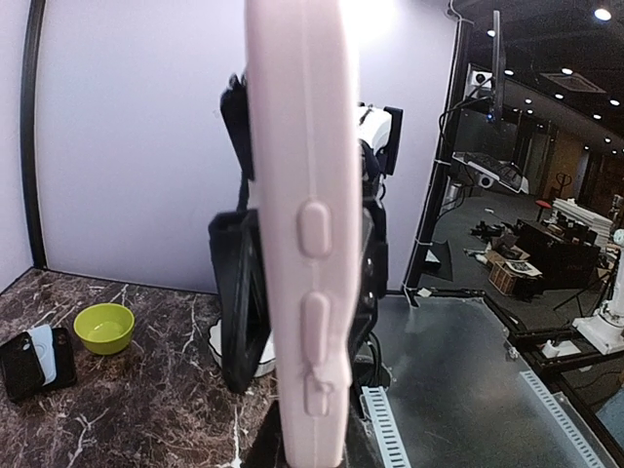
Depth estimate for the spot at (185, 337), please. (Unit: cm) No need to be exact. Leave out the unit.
58
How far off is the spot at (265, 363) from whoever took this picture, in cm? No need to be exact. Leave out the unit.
51
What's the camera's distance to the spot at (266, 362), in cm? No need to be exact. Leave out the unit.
51
